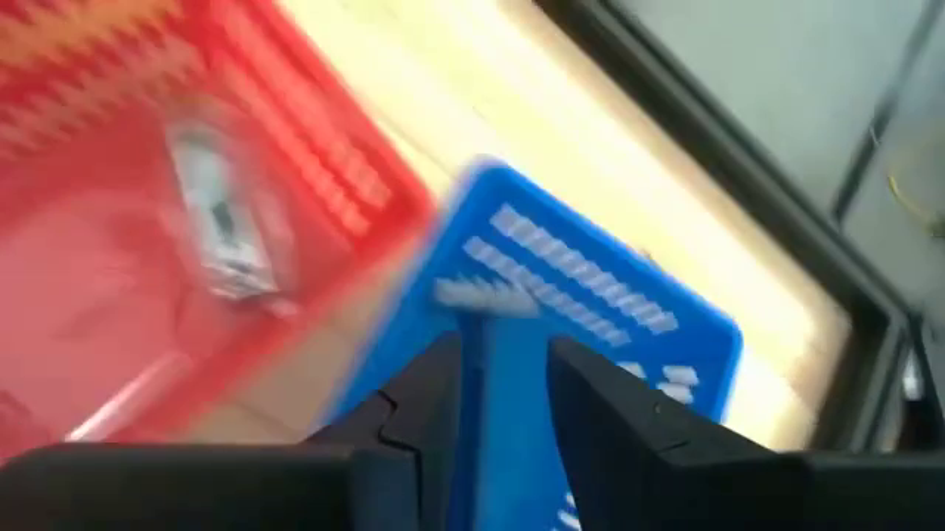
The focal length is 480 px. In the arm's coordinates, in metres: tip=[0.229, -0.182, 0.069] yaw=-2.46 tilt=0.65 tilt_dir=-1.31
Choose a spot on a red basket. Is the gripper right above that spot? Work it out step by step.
Red basket: at (133, 221)
Spot straight below the gripper: (434, 360)
Gap right in the picture ≈ -0.106 m
Gap up in the picture ≈ 0.044 m
Picture right, in the arm's axes = (cos(yaw), sin(yaw)) = (cos(-2.46), sin(-2.46)) = (-0.777, -0.630)
Picture up, in the arm's axes = (-sin(yaw), cos(yaw)) = (0.630, -0.777)
Move = gap right × picture right + gap up × picture up = -0.106 × (-0.777, -0.630) + 0.044 × (0.630, -0.777) = (0.110, 0.033) m
Target = tip + move = (0.229, -0.182) + (0.110, 0.033) = (0.339, -0.149) m
Length of the move = √(0.110² + 0.033²) = 0.115 m
Lined up (within 0.02 m)? 0.115 ≥ 0.02, so no
